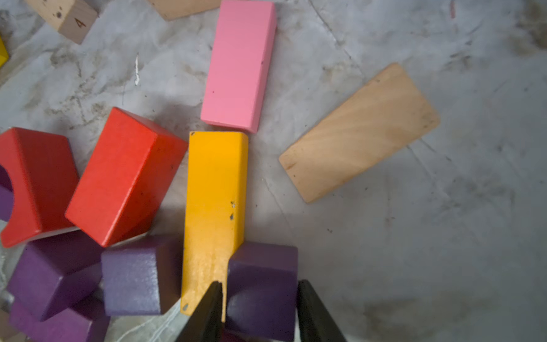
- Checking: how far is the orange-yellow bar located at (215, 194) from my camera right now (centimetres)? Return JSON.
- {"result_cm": 10.4}
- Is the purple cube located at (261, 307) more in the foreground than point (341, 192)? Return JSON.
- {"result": true}
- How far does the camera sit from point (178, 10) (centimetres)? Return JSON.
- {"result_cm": 11.9}
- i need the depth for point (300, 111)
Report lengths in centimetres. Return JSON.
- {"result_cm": 11.6}
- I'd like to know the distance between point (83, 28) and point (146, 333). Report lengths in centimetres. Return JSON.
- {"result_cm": 18.8}
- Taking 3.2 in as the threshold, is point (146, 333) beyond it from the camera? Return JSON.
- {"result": true}
